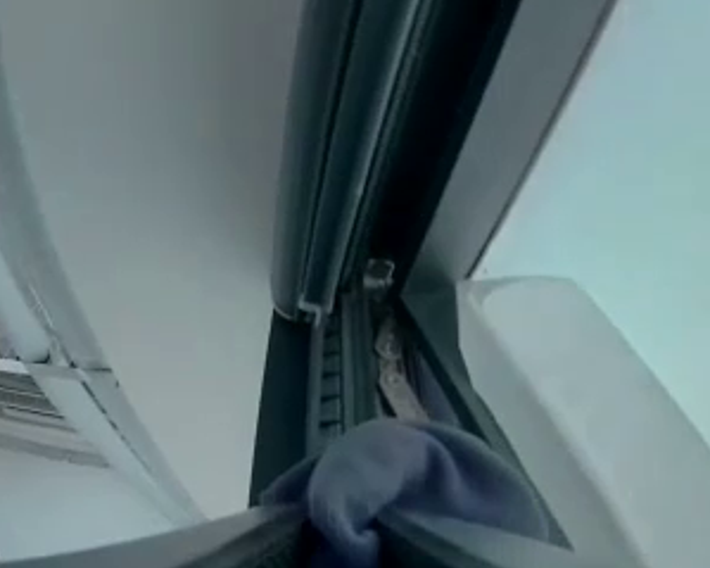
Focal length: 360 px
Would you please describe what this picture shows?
A gripper at the bottom of the view holds a bluish-purple cloth near a dark, grooved frame or track, with pale surfaces on either side.
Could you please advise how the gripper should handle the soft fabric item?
Grip it firmly but gently.
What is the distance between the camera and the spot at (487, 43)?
12.1 centimetres.
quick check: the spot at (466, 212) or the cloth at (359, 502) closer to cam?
The cloth at (359, 502).
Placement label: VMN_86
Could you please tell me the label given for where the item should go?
The placement label is VMN_86.
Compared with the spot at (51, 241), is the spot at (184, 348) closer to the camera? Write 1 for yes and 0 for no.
0
